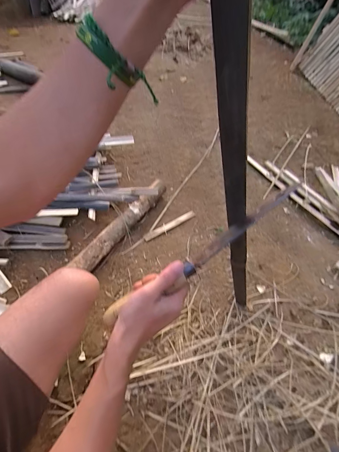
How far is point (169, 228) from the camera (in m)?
1.05
